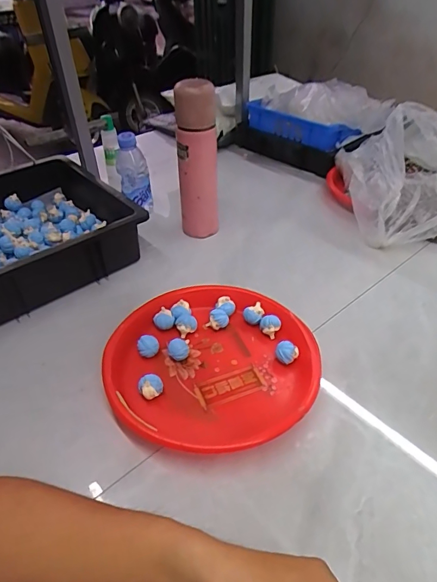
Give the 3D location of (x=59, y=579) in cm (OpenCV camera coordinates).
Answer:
(-12.0, 21.8, 31.3)

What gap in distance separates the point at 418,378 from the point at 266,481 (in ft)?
0.778

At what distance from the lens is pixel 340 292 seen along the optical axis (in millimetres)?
631

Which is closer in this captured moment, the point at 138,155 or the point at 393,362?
the point at 393,362

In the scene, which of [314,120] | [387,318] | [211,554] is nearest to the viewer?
[211,554]

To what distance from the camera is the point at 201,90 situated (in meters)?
0.600

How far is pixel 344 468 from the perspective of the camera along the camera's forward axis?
429mm

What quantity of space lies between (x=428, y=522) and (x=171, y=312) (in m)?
0.371

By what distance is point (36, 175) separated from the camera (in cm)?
76.4

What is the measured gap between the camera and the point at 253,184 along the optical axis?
0.902 metres

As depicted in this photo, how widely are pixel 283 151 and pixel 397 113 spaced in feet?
1.136

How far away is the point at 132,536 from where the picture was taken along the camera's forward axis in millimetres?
316

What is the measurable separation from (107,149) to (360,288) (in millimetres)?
591

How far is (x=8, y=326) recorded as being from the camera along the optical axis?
0.584m

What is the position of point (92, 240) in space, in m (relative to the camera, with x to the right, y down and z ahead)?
(-0.182, -0.073, 0.598)

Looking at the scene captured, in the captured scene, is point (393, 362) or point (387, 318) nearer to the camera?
point (393, 362)

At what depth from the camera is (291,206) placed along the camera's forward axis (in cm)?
81.8

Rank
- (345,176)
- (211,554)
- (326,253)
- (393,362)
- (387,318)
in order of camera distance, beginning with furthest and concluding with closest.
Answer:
(345,176) → (326,253) → (387,318) → (393,362) → (211,554)

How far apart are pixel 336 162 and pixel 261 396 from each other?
0.584 meters

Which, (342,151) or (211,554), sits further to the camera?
(342,151)

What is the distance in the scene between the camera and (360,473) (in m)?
0.425

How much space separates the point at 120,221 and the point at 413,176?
0.523m

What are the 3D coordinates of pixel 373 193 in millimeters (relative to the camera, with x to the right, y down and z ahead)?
(283, -178, 756)
